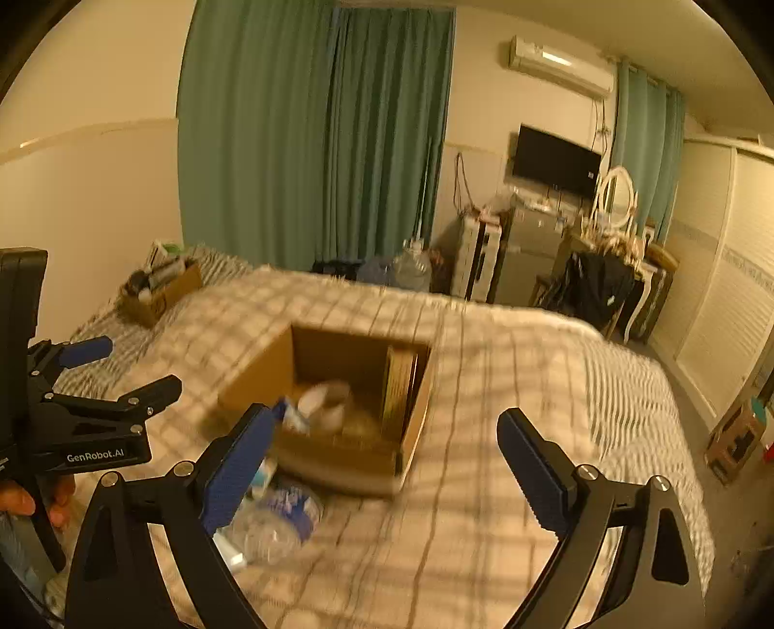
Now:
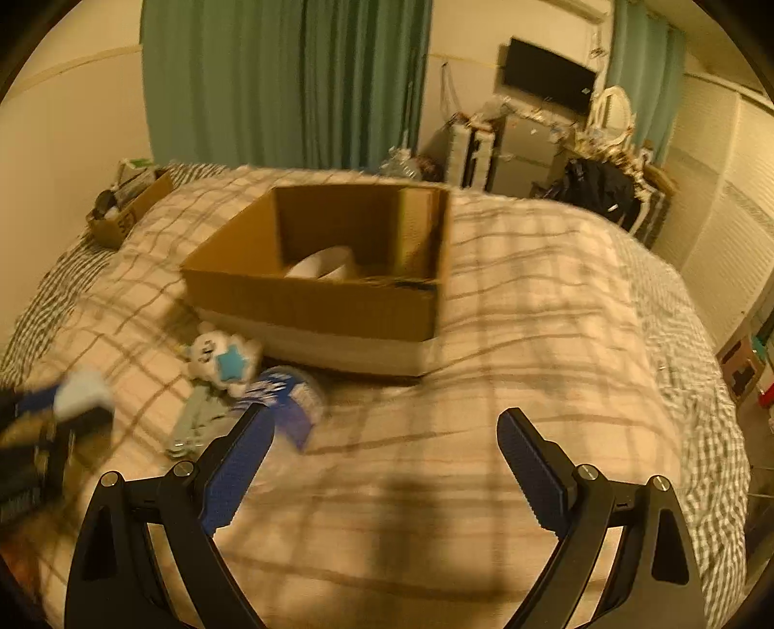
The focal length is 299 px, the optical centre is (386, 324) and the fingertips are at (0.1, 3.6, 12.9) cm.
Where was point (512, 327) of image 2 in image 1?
[469, 460]
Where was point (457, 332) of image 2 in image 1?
[428, 460]
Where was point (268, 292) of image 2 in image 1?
[287, 436]
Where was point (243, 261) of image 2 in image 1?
[264, 387]
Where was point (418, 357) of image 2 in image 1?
[391, 485]
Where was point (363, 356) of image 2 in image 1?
[351, 481]
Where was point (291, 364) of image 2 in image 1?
[298, 477]
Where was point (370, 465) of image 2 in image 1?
[346, 554]
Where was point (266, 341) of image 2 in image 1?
[281, 459]
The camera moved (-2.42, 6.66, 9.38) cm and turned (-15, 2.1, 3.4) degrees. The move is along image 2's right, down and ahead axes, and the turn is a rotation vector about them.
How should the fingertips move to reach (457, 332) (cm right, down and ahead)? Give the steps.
Same point in image 1: (428, 460)
Lens distortion: too large to triangulate
Estimated depth ≈ 28.2 cm
Right of the camera ≈ 6.9 cm
Down from the camera ≈ 0.7 cm
From the fingertips = (right, down, depth) - fingertips = (6.9, 0.7, 28.2) - (0.1, 3.6, 12.9) = (6.8, -2.9, 15.3) cm
Is that point where the fingertips would close? no
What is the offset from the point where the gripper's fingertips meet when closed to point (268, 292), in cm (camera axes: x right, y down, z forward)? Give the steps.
Same point in image 1: (287, 436)
Lens distortion: too large to triangulate
Estimated depth ≈ 19.6 cm
Right of the camera ≈ -8.2 cm
Down from the camera ≈ -2.3 cm
From the fingertips = (right, down, depth) - fingertips = (-8.2, -2.3, 19.6) - (0.1, 3.6, 12.9) = (-8.3, -5.9, 6.7) cm
Is that point where the fingertips would close? no
